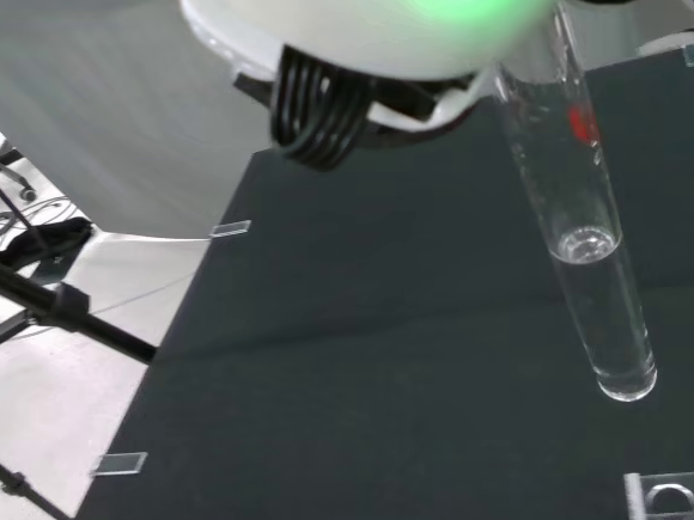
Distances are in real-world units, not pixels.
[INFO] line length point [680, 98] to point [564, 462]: 0.40 m.
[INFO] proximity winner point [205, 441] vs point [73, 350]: Point [205, 441].
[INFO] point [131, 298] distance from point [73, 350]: 0.26 m.
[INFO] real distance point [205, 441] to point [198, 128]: 1.24 m.
